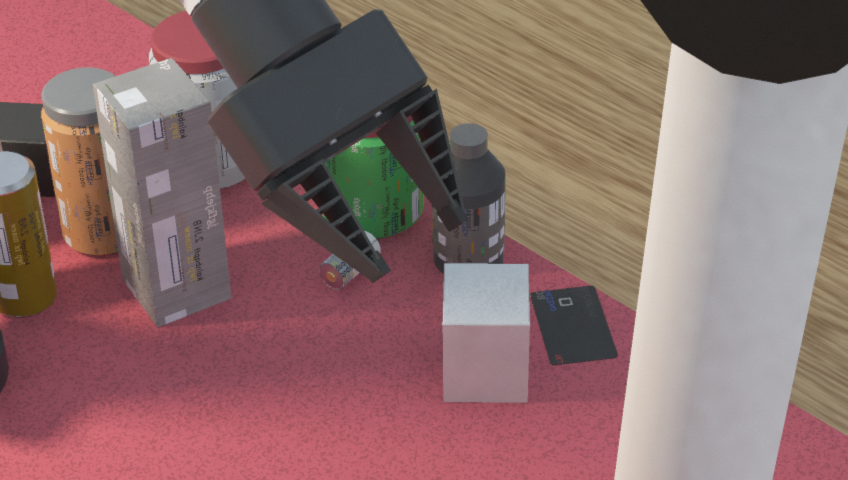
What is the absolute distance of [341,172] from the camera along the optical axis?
1.559 meters

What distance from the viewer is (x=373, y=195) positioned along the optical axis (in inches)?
61.69

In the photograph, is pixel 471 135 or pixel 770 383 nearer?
pixel 770 383

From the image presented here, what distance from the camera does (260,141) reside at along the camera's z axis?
107.4 cm

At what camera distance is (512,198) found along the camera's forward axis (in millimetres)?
2612

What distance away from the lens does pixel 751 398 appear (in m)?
0.885

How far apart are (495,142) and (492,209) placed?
1193 mm

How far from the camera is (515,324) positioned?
1.402 meters

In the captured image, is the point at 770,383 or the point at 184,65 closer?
the point at 770,383

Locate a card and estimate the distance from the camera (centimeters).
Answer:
[573,325], 151.8 centimeters

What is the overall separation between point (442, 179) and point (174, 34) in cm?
53.8

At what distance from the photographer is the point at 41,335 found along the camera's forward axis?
1.519 metres

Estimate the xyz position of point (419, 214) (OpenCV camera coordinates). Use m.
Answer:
(-0.004, -0.022, 1.614)

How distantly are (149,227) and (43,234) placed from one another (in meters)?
0.099

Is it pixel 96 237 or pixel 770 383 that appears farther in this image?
pixel 96 237

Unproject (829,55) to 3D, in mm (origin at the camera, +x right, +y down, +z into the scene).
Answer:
(154, -70, 726)

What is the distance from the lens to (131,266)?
152.8 centimetres

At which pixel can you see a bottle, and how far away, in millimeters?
(478, 202), 1510 millimeters

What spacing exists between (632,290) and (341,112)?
141.3 cm
